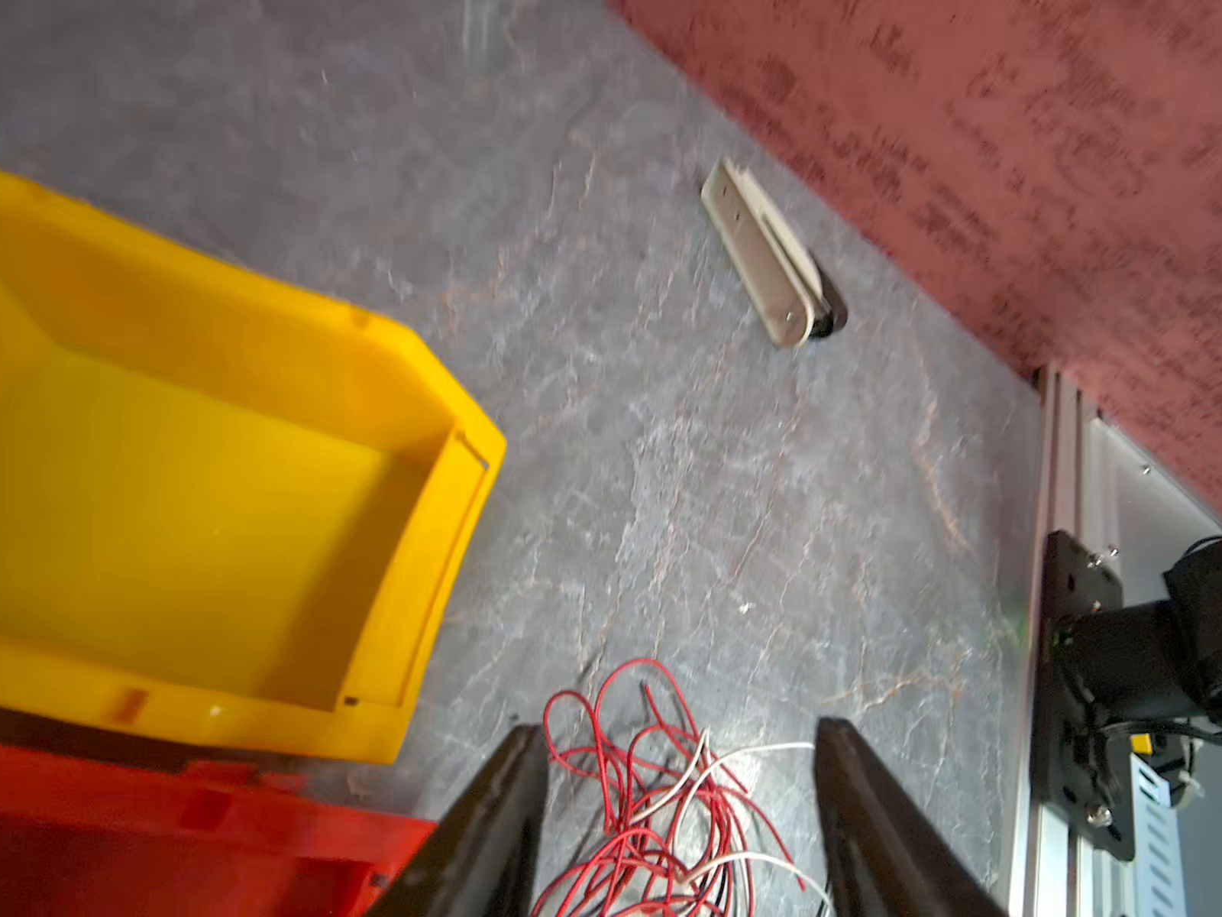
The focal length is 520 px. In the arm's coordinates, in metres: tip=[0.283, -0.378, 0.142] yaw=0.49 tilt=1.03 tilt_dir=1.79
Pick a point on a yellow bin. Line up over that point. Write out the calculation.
Yellow bin: at (191, 509)
Spot straight below the gripper: (538, 755)
Offset right in the picture ≈ -0.139 m
Offset up in the picture ≈ 0.077 m
Picture right, in the arm's axes = (cos(yaw), sin(yaw)) = (cos(0.49), sin(0.49)) = (0.882, 0.471)
Picture up, in the arm's axes = (-sin(yaw), cos(yaw)) = (-0.471, 0.882)
Move = offset right × picture right + offset up × picture up = -0.139 × (0.882, 0.471) + 0.077 × (-0.471, 0.882) = (-0.159, 0.002) m
Target = tip + move = (0.283, -0.378) + (-0.159, 0.002) = (0.124, -0.376) m
Distance to move = √((-0.159)² + 0.002²) = 0.159 m
Lined up to begin with (within 0.02 m)? 0.159 ≥ 0.02, so no
